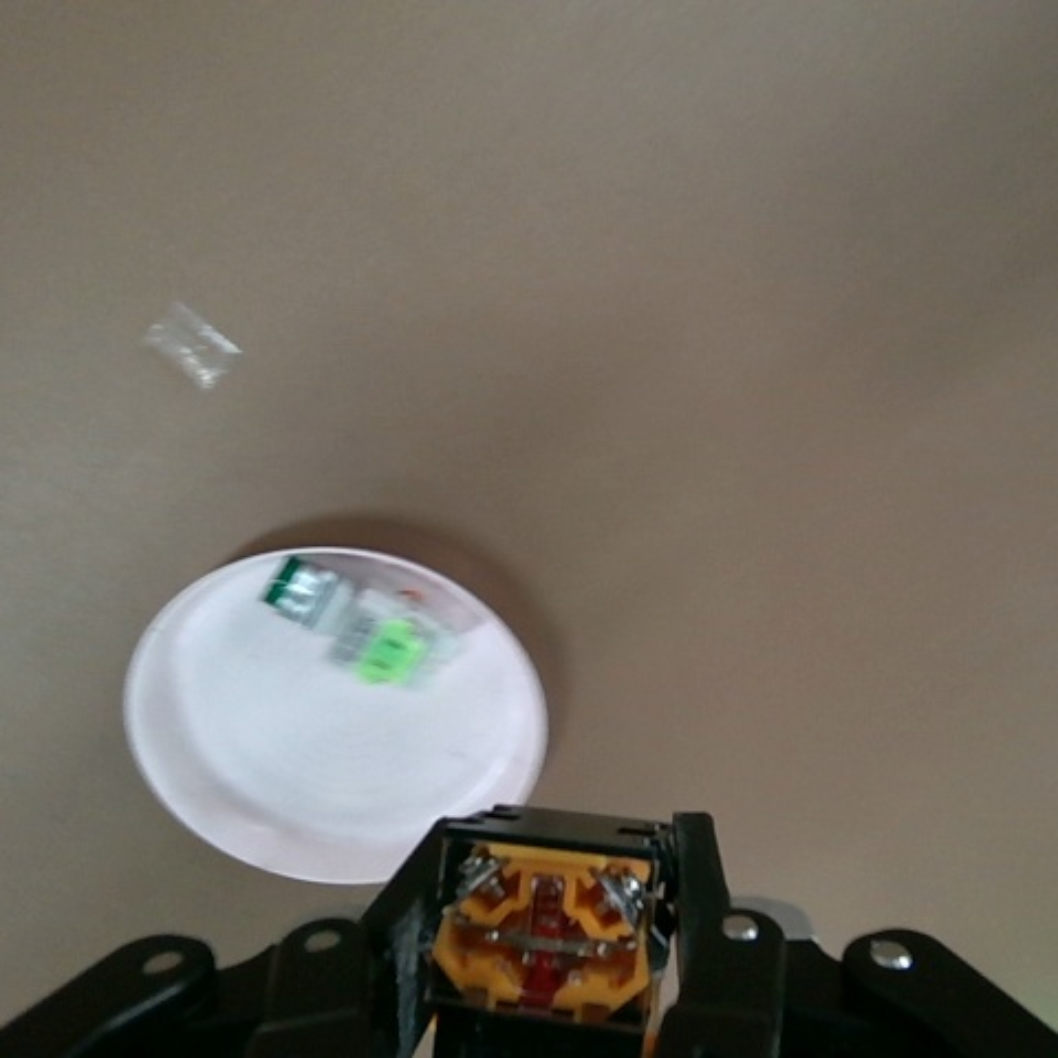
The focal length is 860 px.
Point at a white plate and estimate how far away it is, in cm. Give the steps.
Location: (311, 772)
Edge pixels: (164, 803), (495, 613)
Size in the image = sqrt((495 - 164)^2 + (803 - 613)^2) = 382 px
Actual size ≈ 18.4 cm
Distance from the camera = focal length * actual size / size in the image = 860 * 18.4 / 382 = 41.4 cm
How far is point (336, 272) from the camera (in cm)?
33.2
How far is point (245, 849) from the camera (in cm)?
41.8
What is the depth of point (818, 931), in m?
0.501
